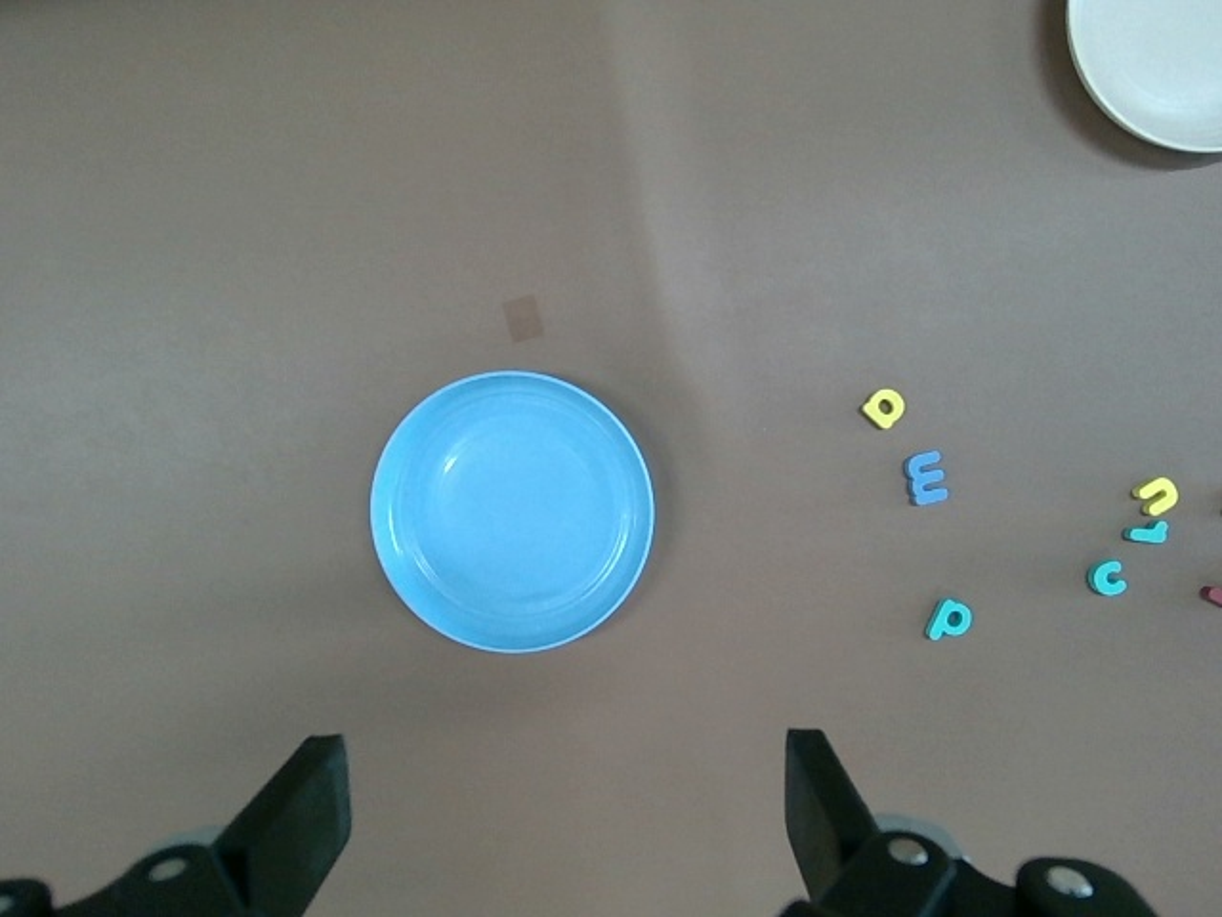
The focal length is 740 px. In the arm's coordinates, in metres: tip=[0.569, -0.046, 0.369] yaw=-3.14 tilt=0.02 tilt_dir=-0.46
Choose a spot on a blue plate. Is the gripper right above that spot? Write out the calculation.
Blue plate: at (510, 505)
Going straight down, the gripper lands at: (614, 513)
Gap right in the image ≈ -0.075 m
Gap up in the image ≈ 0.006 m
Image right, in the arm's axes = (cos(yaw), sin(yaw)) = (cos(-3.14), sin(-3.14)) = (-1.000, -0.002)
Image up, in the arm's axes = (-sin(yaw), cos(yaw)) = (0.002, -1.000)
Move = gap right · image right + gap up · image up = -0.075 · (-1.000, -0.002) + 0.006 · (0.002, -1.000) = (0.075, -0.006) m
New position = tip + move = (0.569, -0.046) + (0.075, -0.006) = (0.644, -0.052) m
Length of the move = √(0.075² + (-0.006)²) = 0.075 m
Lined up (within 0.02 m)? 0.075 ≥ 0.02, so no
